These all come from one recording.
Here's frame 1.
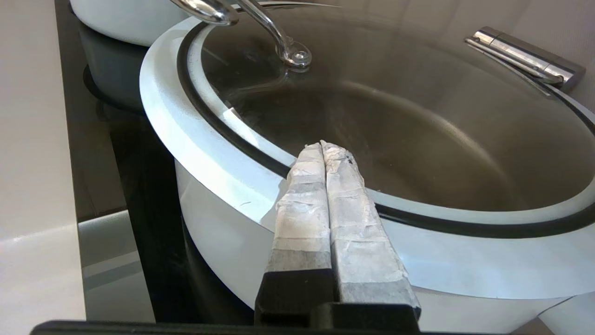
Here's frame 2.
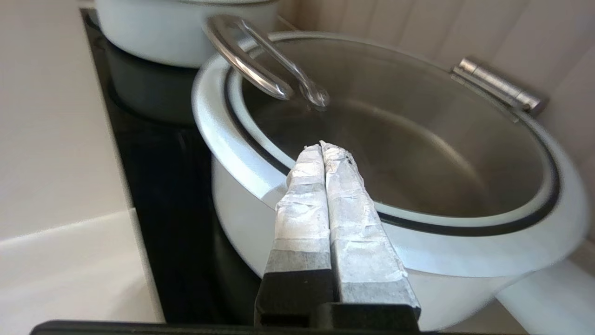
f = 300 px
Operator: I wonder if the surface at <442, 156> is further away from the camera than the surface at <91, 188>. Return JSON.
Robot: {"answer": true}
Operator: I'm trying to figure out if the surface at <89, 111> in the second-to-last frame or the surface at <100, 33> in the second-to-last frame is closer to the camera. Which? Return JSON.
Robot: {"answer": "surface at <89, 111> in the second-to-last frame"}
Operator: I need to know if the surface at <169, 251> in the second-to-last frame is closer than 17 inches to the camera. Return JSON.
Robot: {"answer": true}
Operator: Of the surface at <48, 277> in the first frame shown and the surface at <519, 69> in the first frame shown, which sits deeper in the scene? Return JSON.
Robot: {"answer": "surface at <519, 69> in the first frame shown"}
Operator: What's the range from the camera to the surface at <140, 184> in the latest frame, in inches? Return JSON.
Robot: {"answer_in": 11.9}
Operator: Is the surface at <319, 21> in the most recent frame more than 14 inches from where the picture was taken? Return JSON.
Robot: {"answer": true}
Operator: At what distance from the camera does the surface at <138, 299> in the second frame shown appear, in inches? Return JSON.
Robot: {"answer_in": 8.9}
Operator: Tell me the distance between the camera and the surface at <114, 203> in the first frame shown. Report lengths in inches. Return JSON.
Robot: {"answer_in": 9.3}
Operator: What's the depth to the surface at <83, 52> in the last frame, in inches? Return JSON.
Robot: {"answer_in": 19.1}
